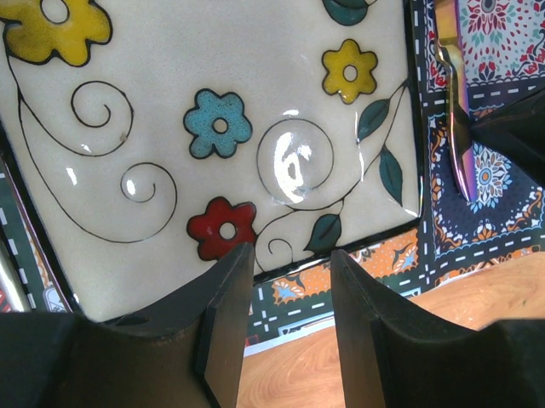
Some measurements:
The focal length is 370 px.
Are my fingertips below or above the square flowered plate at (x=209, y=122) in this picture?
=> below
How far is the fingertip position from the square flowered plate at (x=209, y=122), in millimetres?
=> 86
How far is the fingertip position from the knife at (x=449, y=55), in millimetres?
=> 177
